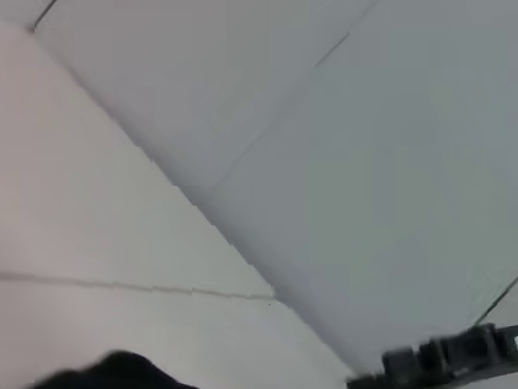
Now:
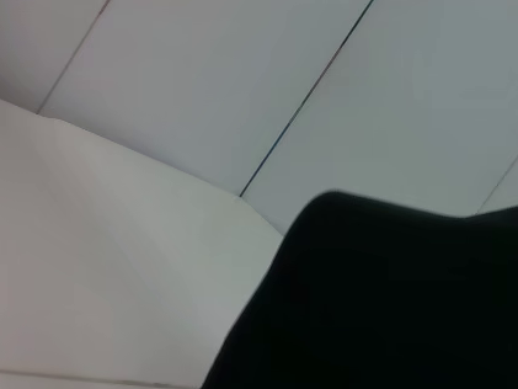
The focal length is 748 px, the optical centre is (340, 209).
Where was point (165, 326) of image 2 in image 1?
out of view
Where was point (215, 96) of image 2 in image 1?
out of view
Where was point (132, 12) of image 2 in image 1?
out of view
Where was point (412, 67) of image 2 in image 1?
out of view
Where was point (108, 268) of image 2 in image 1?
out of view
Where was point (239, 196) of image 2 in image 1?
[30, 32]
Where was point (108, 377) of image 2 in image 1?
out of view
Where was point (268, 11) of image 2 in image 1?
out of view
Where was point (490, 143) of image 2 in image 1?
out of view
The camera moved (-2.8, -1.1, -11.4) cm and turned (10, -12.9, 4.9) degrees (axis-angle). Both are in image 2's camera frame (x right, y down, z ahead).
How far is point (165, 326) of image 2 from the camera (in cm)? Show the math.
Match in image 1: out of view, so can't triangulate
Estimated depth ≈ 64.0 cm
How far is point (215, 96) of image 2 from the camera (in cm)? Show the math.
Match in image 1: out of view, so can't triangulate
Estimated depth ≈ 114.5 cm
